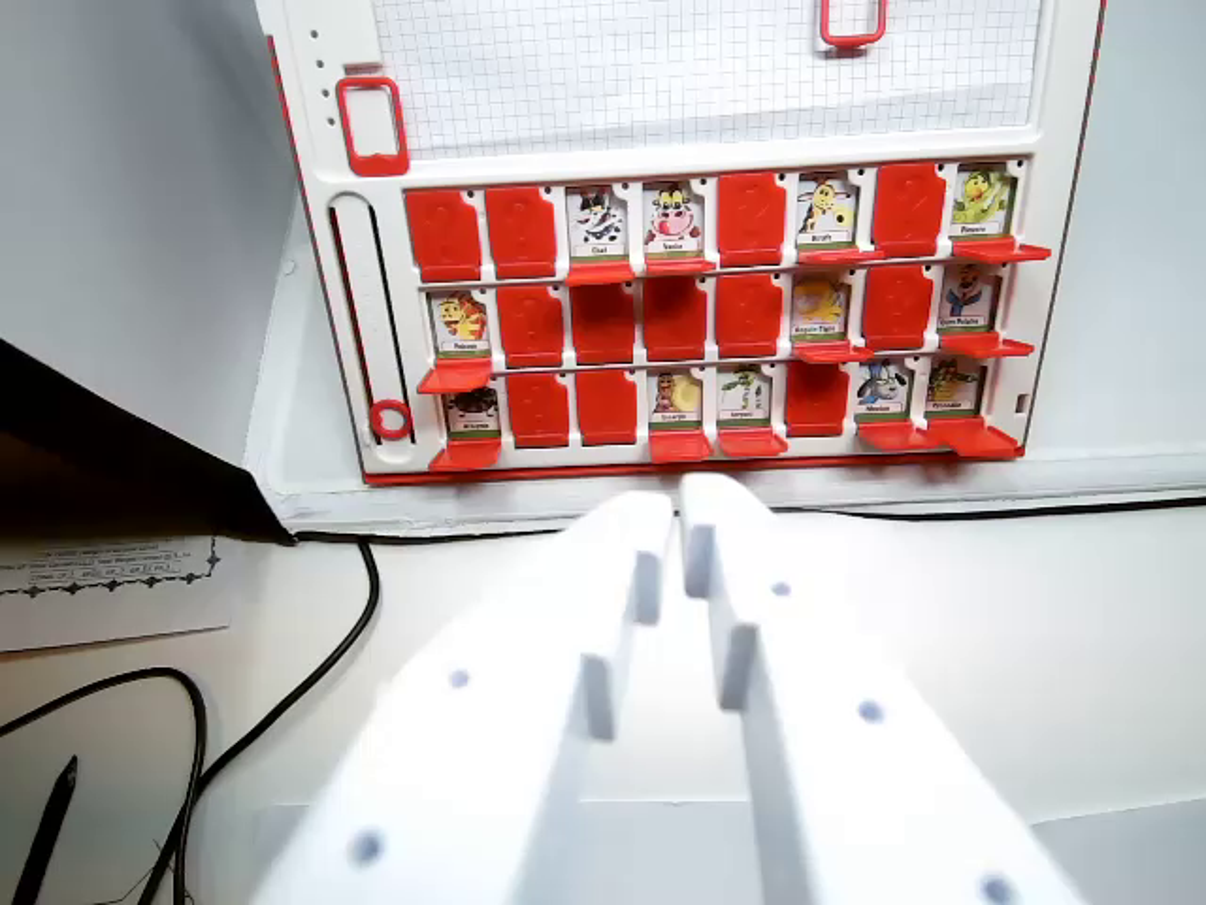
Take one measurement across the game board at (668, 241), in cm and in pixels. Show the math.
Real size ≈ 30.7 cm
Edges: (315, 241), (1059, 241)
Size in the image = 1059 - 315 = 744 px
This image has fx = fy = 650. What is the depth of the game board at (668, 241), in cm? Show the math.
Distance = focal length · real size / size in the image = 650 · 30.7 / 744 = 26.8 cm
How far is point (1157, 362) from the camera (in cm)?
33.0
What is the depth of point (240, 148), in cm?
33.3
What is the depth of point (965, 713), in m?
0.276
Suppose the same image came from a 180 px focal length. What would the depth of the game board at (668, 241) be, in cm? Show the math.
Distance = focal length · real size / size in the image = 180 · 30.7 / 744 = 7.4 cm
